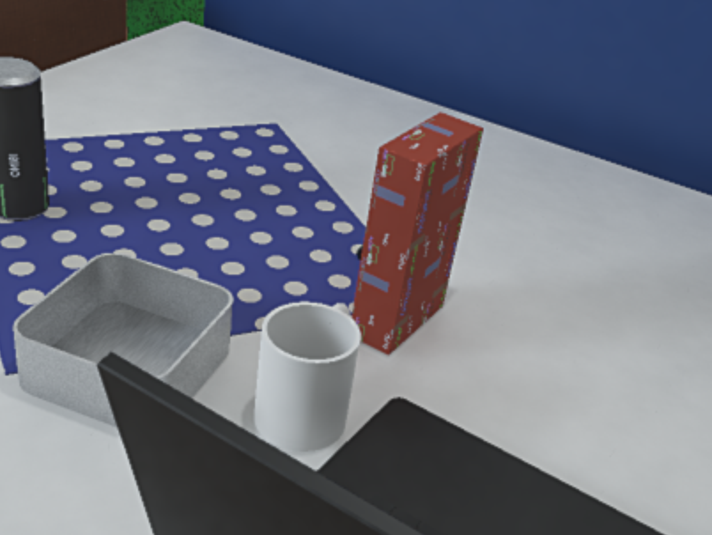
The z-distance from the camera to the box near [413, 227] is 0.66 meters.
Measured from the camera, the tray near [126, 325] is 0.71 meters away.
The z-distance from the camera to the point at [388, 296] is 0.70 meters.
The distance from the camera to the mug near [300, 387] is 0.60 meters.
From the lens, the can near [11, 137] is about 0.77 meters away.
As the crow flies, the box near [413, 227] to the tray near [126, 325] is 0.24 meters.
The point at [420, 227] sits 0.67 meters from the camera.
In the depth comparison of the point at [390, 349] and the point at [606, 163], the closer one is the point at [390, 349].
